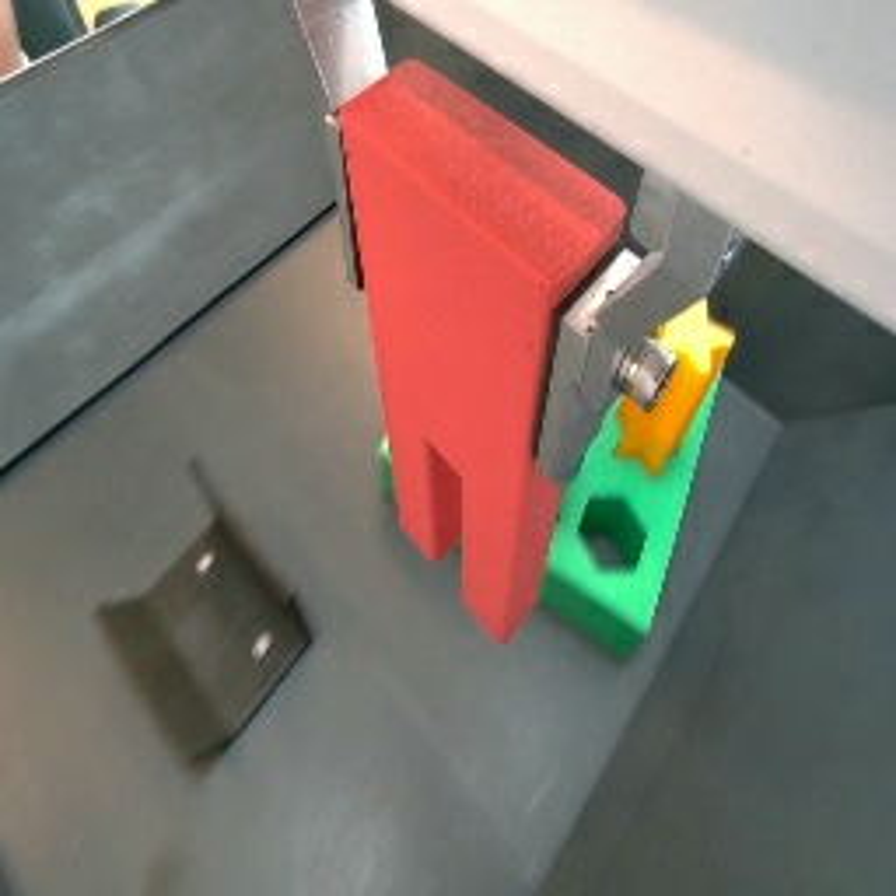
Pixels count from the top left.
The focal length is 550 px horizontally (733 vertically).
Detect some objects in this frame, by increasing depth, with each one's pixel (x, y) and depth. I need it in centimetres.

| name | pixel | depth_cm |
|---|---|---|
| yellow star-shaped block | [701, 344] | 36.3 |
| black metal bracket | [208, 645] | 42.1 |
| green block with holes | [617, 526] | 45.0 |

